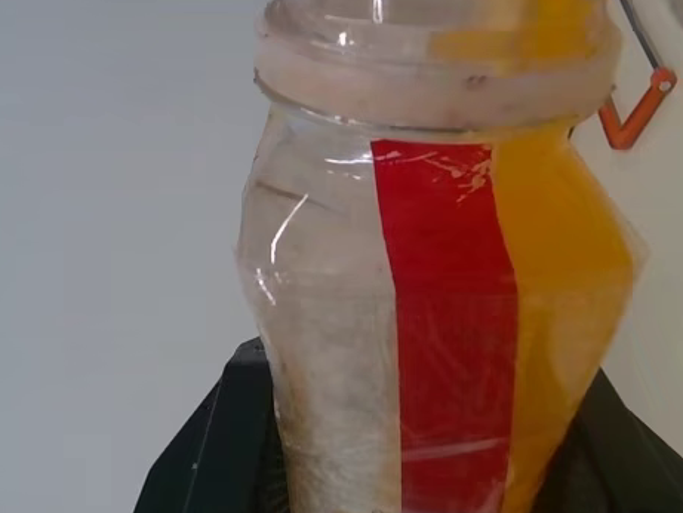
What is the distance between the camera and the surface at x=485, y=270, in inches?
2.2 inches

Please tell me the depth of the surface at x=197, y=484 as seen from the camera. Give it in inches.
2.4 inches

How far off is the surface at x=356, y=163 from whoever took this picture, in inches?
2.4 inches

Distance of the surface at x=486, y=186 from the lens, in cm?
5.8 centimeters

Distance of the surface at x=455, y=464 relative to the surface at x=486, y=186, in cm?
3.1 centimeters

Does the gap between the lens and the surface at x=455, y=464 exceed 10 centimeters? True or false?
false

